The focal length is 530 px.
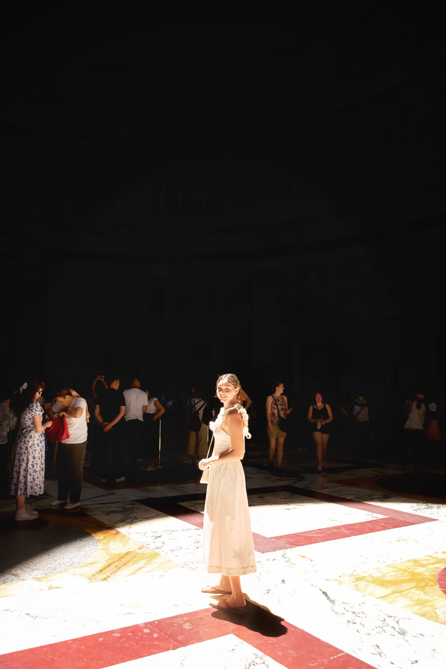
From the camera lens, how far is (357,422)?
559 inches

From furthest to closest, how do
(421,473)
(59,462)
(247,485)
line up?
(421,473), (247,485), (59,462)

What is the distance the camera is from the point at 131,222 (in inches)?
822

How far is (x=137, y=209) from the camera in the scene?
21078 millimetres

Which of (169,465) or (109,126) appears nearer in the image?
(169,465)

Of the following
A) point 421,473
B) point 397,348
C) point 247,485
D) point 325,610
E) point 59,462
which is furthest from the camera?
point 397,348

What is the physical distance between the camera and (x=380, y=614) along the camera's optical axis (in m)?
4.05

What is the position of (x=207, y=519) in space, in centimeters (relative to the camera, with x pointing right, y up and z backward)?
(-12, -148, -427)

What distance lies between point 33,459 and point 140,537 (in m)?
1.78

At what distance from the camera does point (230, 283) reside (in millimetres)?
20578

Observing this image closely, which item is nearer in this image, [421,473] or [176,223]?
[421,473]

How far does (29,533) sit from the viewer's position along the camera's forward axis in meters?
6.16

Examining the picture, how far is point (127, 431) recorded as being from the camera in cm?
1000

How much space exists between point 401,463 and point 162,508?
281 inches

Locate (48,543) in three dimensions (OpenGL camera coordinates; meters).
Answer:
(-1.90, -2.28, -5.80)

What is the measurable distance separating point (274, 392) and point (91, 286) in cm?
1202

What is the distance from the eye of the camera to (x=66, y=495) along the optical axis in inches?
292

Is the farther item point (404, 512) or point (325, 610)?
point (404, 512)

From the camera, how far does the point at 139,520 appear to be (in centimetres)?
687

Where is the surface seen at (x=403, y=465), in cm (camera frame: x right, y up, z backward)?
(412, -300, -1217)

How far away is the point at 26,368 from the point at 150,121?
10638 millimetres

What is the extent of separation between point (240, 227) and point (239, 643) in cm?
1759

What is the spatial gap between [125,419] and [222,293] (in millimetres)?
11035
